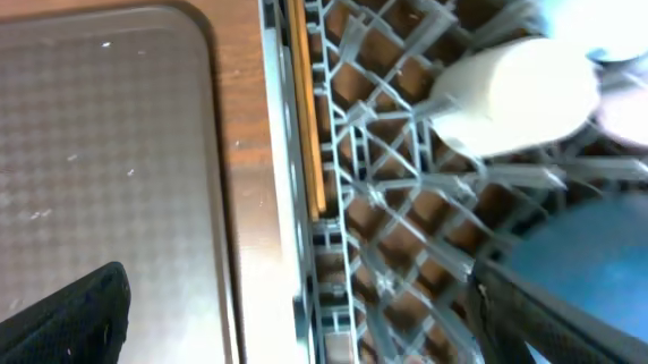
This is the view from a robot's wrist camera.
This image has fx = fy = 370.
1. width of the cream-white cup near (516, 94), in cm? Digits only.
6.4
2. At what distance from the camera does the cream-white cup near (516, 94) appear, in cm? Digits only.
20.6
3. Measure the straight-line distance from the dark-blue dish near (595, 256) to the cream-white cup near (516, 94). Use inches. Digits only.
4.1
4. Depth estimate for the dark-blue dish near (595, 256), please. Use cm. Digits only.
21.1
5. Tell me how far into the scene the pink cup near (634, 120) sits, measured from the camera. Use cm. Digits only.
25.6
